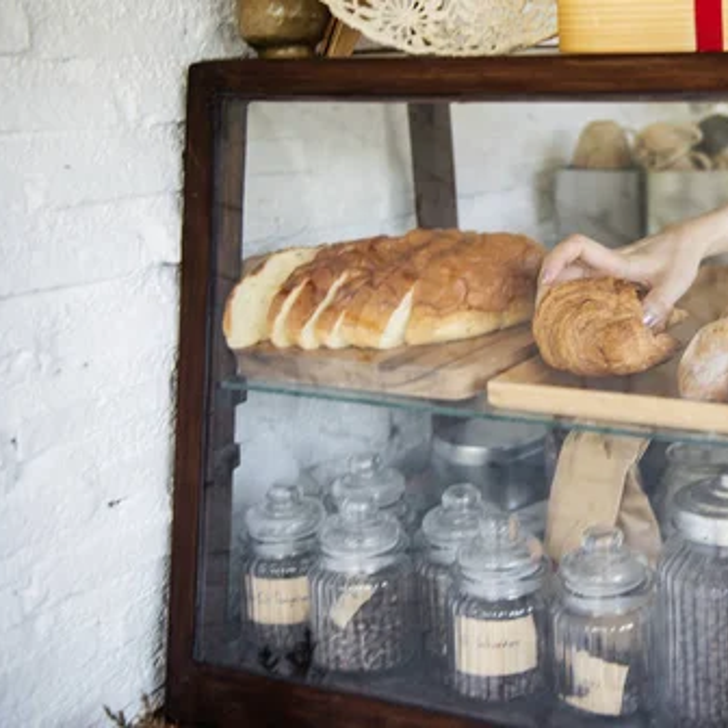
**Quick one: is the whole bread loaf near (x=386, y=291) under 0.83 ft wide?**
yes

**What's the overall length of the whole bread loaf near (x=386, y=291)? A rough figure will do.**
around 1 ft

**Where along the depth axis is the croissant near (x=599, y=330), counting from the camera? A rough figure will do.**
around 6 ft

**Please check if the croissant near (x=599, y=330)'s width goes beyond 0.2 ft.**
yes

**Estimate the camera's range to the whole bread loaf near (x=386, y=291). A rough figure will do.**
around 7 ft

